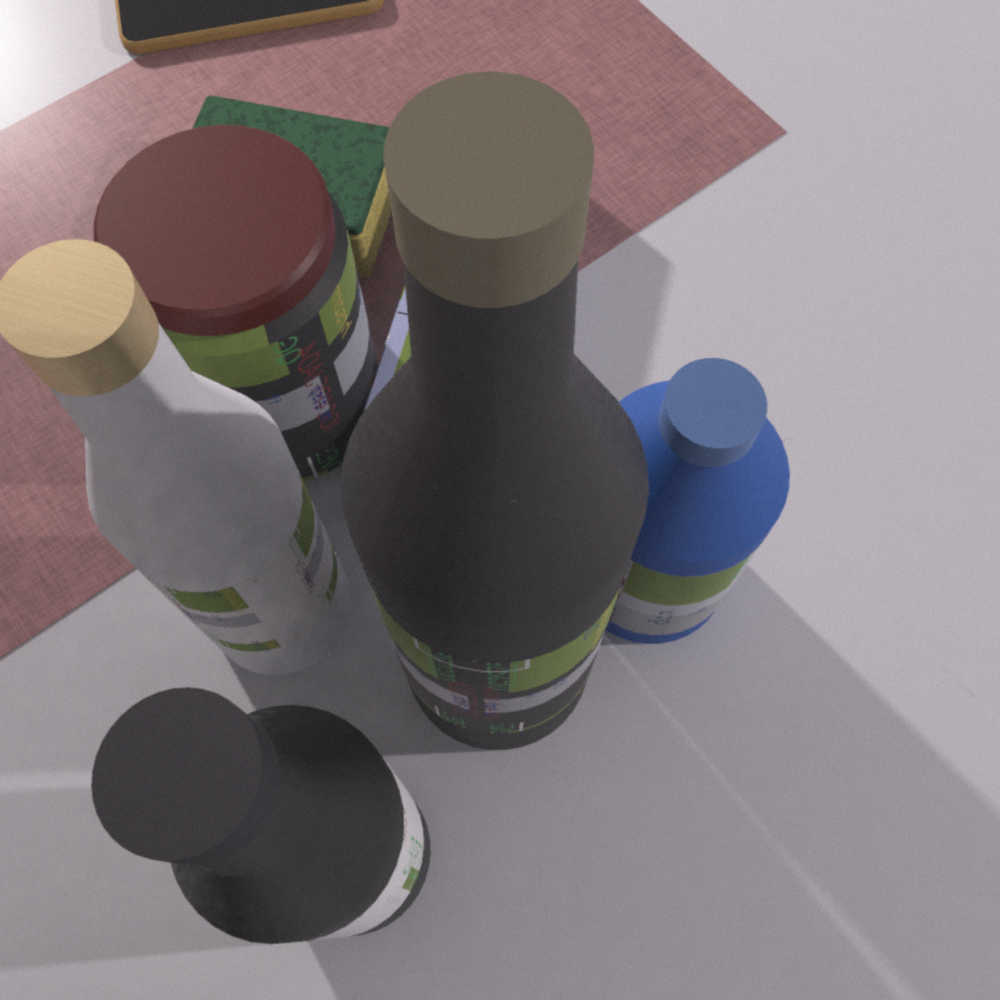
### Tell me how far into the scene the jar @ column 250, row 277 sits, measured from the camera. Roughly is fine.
332 millimeters

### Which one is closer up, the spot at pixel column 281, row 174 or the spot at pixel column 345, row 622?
The spot at pixel column 281, row 174

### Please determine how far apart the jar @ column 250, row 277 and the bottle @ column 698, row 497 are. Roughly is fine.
161 millimeters

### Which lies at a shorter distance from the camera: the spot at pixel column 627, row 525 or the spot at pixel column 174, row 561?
The spot at pixel column 627, row 525

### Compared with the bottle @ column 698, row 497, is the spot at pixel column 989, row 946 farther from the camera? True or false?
True

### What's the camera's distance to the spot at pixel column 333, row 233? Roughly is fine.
351 millimeters

